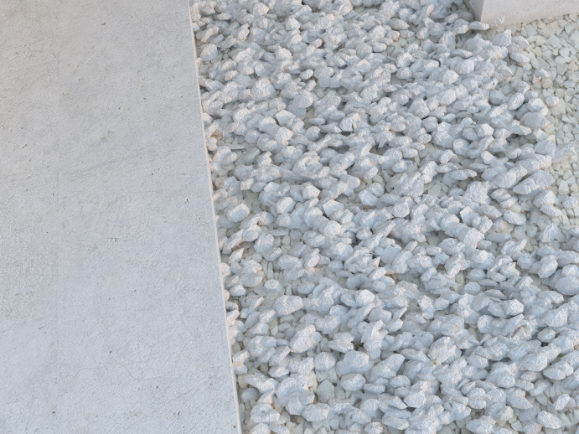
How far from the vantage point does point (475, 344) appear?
1649 mm

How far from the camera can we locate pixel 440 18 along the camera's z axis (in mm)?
2233

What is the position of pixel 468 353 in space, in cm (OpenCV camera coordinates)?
(41, 31, 165)

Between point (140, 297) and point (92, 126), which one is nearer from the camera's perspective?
point (140, 297)

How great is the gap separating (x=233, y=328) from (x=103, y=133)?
710mm

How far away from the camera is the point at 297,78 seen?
215cm

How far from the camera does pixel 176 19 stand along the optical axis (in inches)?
90.2

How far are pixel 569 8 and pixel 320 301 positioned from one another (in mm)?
1177

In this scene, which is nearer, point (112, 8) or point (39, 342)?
point (39, 342)

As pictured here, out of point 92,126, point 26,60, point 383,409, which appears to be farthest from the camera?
point 26,60

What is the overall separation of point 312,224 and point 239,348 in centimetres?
37

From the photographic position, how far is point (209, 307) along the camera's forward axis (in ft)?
5.69

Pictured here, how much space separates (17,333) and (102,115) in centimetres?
68

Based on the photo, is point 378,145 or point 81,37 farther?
point 81,37

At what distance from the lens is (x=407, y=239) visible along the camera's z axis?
1820mm

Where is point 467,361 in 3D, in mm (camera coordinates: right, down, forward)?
(397, 321, 1619)

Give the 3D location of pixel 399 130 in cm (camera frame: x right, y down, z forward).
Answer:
(29, -23, 200)

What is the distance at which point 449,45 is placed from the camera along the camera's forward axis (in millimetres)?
2189

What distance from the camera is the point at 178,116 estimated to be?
2.08 meters

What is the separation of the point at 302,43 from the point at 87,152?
69 cm

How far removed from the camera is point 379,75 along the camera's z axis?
2121 mm

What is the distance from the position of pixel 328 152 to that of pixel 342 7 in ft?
1.75

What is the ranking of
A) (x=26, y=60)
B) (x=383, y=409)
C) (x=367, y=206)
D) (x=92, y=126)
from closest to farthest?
(x=383, y=409), (x=367, y=206), (x=92, y=126), (x=26, y=60)
